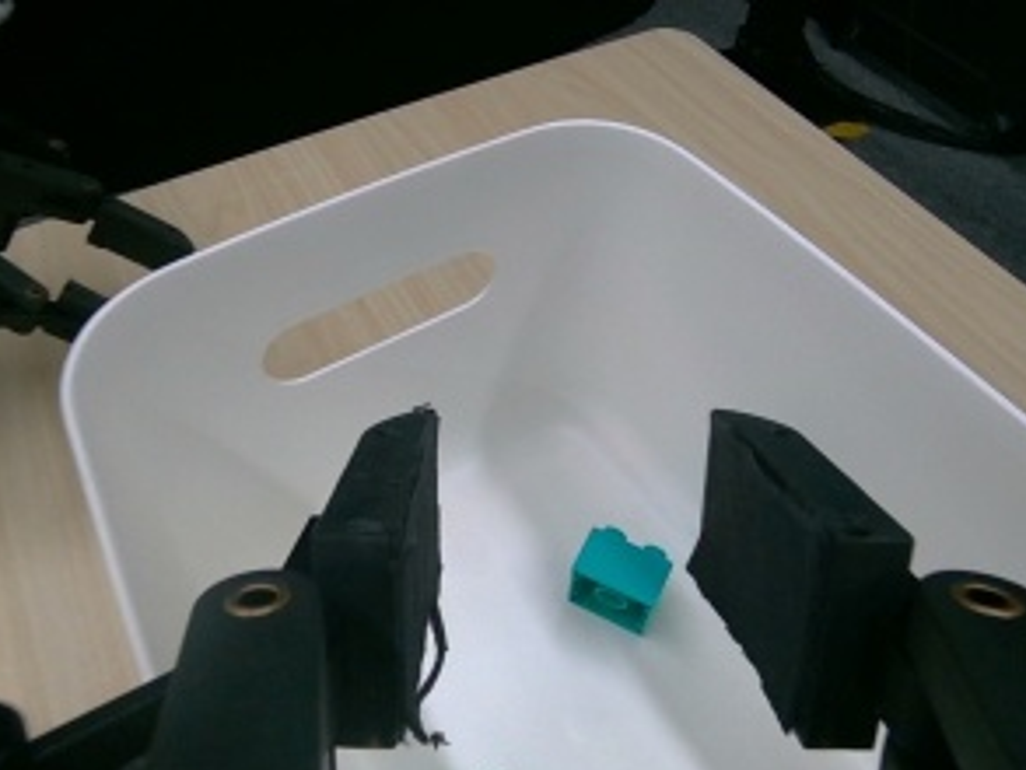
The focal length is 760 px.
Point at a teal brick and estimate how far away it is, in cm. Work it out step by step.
Location: (621, 579)
Endpoints: (580, 557), (661, 598)
Size in the image = √((661 − 580)² + (598 − 557)²) = 91 px
Actual size ≈ 3.1 cm
Distance from the camera = focal length × actual size / size in the image = 760 × 3.1 / 91 = 25.9 cm
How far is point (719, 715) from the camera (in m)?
0.270
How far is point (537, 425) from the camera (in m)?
0.331
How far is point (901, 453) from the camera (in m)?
0.203
